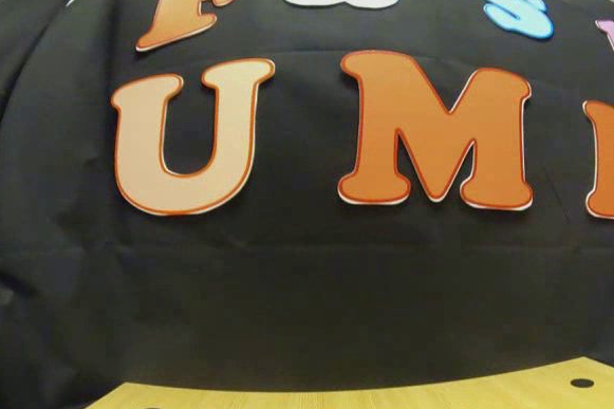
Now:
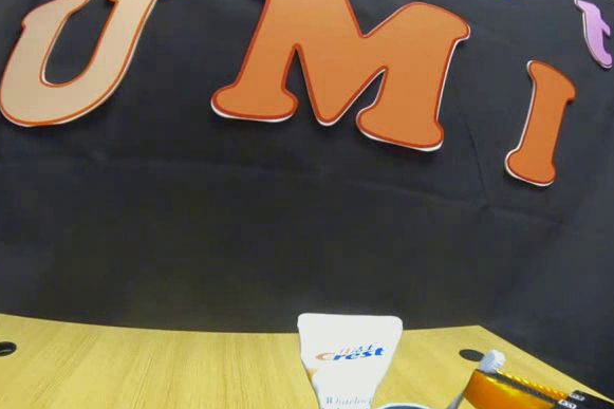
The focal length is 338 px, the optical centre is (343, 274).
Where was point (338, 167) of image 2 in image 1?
[449, 235]
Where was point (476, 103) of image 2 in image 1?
[548, 155]
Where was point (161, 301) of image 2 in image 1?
[304, 365]
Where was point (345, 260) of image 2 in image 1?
[467, 314]
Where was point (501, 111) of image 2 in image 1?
[570, 158]
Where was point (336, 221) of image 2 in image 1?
[457, 280]
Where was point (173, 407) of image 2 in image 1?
out of view
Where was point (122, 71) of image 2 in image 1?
[249, 163]
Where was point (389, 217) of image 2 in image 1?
[499, 270]
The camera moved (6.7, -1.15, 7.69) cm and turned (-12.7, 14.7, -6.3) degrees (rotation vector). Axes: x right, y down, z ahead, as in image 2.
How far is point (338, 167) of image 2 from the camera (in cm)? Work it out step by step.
In image 1: (449, 235)
Lens distortion: too large to triangulate
Estimated depth ≈ 49.2 cm
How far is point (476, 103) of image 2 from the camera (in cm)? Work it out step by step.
In image 1: (548, 155)
Lens distortion: too large to triangulate
Estimated depth ≈ 49.6 cm
